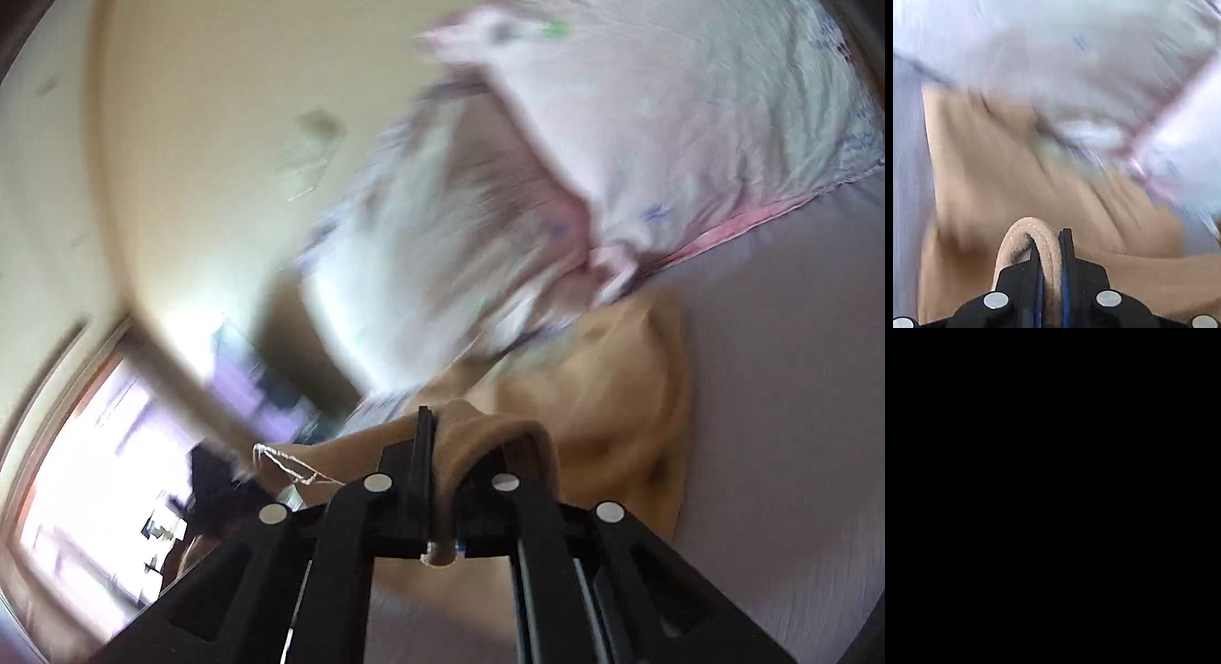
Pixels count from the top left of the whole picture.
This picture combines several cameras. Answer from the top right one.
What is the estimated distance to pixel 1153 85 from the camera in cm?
43.2

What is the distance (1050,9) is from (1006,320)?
0.29 metres

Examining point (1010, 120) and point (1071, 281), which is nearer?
point (1071, 281)

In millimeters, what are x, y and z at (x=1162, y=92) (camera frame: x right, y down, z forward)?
(168, -113, 456)

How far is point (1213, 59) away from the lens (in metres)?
0.45

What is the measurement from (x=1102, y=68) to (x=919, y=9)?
229mm

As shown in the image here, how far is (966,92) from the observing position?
325mm

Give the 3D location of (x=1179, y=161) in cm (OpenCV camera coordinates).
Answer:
(24.9, -0.5, 58.5)

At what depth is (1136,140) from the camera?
52.8 cm

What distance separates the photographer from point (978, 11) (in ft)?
0.88

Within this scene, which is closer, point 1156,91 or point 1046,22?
point 1046,22

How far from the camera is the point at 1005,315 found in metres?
0.08

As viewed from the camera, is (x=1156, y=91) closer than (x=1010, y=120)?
No

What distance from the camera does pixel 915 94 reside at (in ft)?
0.91

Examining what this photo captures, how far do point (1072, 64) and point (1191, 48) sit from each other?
0.20 metres

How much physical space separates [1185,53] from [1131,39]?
0.11 m

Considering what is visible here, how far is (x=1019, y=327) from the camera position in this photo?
0.07 metres
